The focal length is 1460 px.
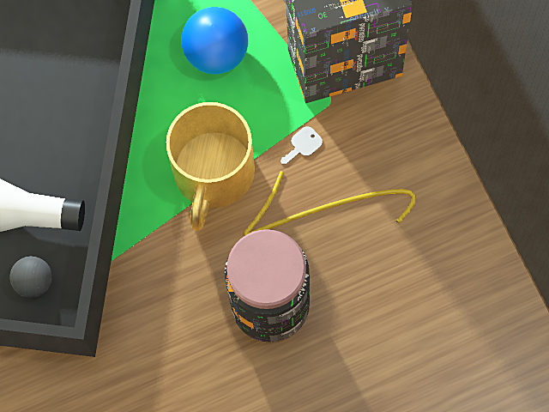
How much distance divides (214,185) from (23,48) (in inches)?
10.73

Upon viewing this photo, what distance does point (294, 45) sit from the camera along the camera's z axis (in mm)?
1424

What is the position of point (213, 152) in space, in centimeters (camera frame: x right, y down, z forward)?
(-6.1, -5.3, 145.8)

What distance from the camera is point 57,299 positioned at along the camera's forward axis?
4.646ft

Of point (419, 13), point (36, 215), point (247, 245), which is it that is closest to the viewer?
point (247, 245)

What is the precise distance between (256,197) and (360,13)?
0.228 m

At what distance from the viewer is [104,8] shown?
1.512 meters

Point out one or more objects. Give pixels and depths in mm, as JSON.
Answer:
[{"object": "box", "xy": [346, 43], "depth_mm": 1365}]

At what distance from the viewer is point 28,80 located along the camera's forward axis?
1489mm

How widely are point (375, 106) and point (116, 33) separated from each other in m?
0.277

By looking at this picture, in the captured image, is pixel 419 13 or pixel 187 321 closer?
pixel 187 321

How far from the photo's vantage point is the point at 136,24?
1.426 metres

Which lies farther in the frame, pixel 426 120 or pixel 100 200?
pixel 426 120

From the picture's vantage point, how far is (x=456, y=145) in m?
1.460

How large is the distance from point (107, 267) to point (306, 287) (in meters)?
0.223

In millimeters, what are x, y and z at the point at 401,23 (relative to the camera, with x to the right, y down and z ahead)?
(118, -169, 1360)

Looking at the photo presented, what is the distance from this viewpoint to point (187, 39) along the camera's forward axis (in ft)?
4.734

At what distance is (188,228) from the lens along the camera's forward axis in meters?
1.439
